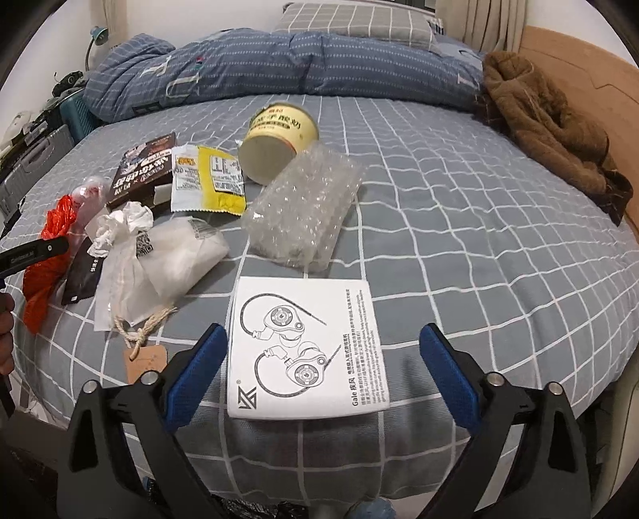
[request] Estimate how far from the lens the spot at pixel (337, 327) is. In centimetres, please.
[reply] 11.3 centimetres
